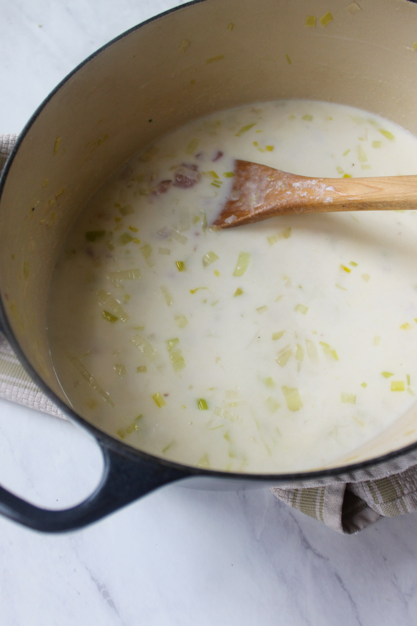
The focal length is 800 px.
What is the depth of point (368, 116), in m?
0.484
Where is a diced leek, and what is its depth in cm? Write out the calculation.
Location: (89, 378)
Edges: (67, 352), (113, 406)
Apparent size = sqrt((113 - 67)^2 + (406 - 352)^2) = 71 px
Actual size: about 3.7 cm
Distance from the camera = focal length * actual size / apparent size = 800 * 3.7 / 71 = 41.7 cm
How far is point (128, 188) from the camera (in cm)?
47.2
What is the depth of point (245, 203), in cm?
44.7
